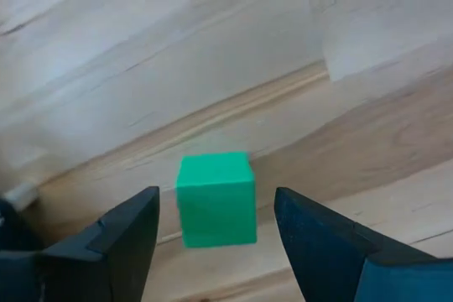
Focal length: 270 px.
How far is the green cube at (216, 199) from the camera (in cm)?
9.9
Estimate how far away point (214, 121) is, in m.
0.126
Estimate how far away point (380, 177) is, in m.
0.132
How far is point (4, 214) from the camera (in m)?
0.128
